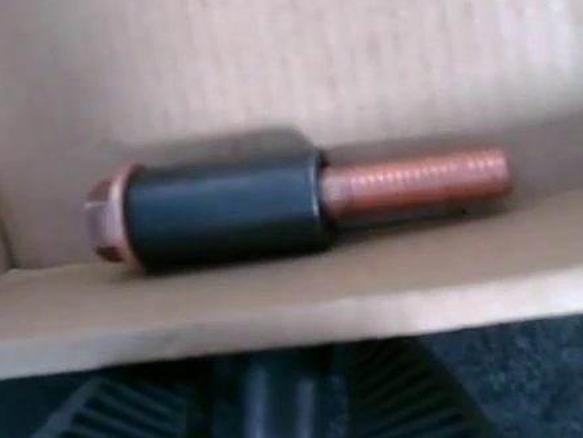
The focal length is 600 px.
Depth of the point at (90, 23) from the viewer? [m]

0.124

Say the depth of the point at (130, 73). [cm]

12.5

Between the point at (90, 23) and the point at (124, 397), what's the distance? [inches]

3.0

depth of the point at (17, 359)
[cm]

9.5

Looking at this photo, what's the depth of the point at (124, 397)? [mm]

94

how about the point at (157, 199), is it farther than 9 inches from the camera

Nope

